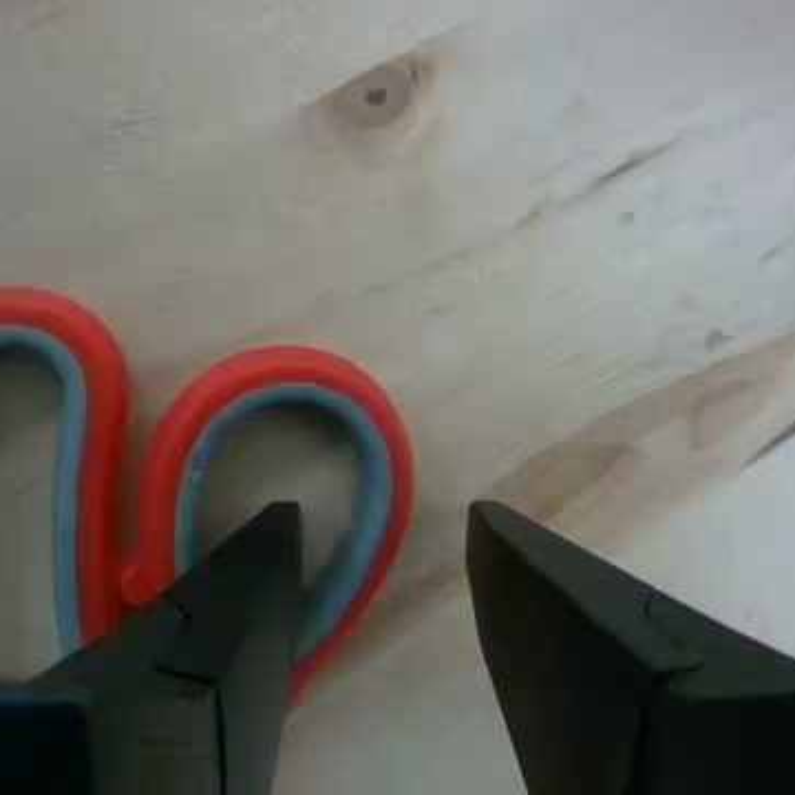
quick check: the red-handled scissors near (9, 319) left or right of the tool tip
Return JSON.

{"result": "left"}

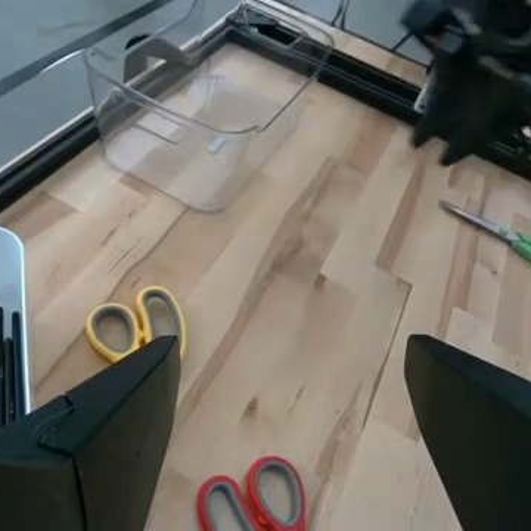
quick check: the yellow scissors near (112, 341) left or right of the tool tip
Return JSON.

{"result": "left"}

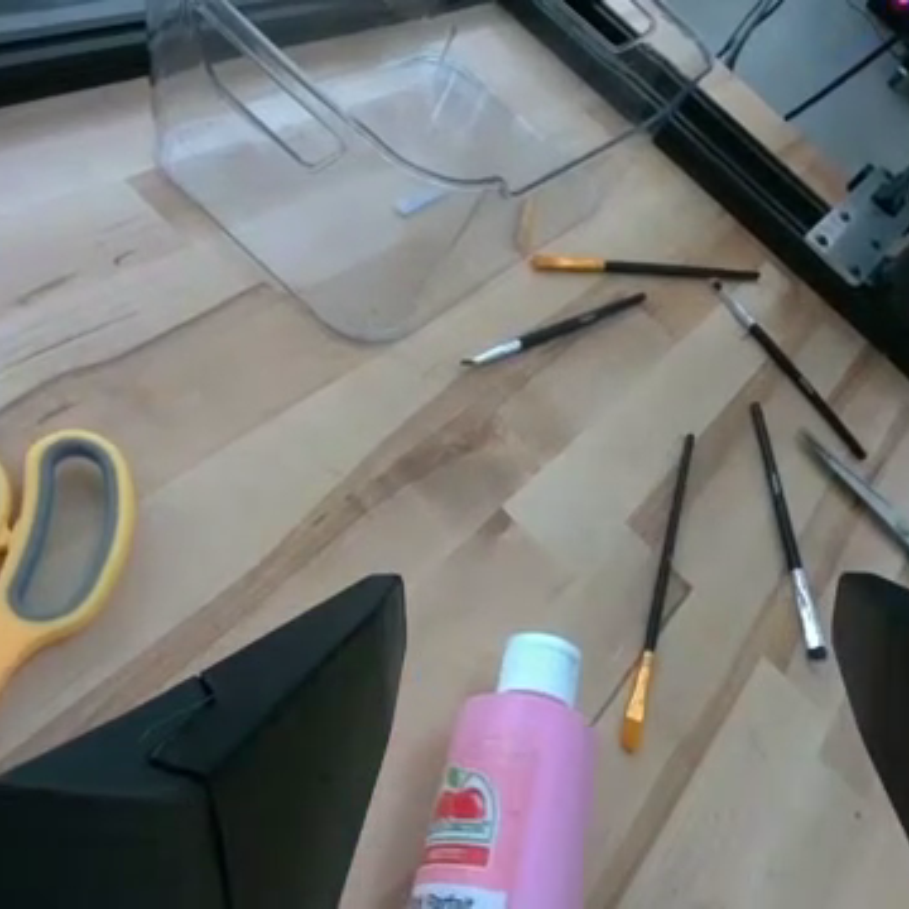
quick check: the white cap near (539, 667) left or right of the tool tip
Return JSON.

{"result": "left"}

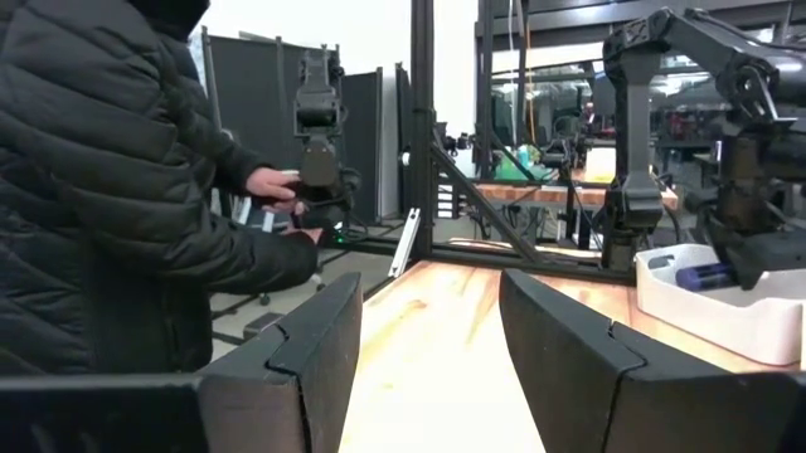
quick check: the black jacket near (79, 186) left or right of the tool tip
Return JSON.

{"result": "left"}

